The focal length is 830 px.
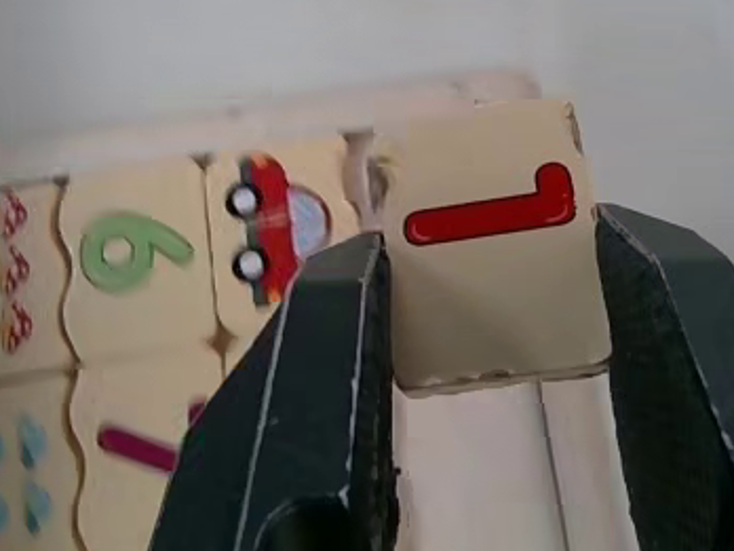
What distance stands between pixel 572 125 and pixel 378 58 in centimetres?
7.3

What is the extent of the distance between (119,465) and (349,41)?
0.300 ft

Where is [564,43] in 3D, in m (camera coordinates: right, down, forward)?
(0.040, -0.047, 0.163)

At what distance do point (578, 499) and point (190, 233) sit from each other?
0.284 feet

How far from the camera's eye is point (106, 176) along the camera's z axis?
16.3 centimetres

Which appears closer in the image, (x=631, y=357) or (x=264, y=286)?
(x=631, y=357)

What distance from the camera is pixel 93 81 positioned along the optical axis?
16.9cm

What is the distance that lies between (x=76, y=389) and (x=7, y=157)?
49mm

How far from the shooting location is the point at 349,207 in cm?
15.8

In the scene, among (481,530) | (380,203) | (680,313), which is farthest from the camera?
(481,530)

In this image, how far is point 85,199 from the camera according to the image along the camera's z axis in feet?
0.532

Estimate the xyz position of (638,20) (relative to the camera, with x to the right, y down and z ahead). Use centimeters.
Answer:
(5.5, -5.2, 16.3)

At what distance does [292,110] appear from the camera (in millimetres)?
164

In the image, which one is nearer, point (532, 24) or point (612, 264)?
point (612, 264)

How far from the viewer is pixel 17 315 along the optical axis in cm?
16.0

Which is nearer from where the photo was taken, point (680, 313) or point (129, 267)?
point (680, 313)

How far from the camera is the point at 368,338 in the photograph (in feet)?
0.248

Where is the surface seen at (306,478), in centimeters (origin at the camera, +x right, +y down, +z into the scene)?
(-0.4, 1.5, 6.4)

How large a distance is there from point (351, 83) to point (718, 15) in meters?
0.076

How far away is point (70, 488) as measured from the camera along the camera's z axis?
0.507ft

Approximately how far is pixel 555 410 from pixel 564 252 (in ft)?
0.219

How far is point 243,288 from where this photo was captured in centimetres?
15.7

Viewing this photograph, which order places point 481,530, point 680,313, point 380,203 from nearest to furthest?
point 680,313, point 380,203, point 481,530
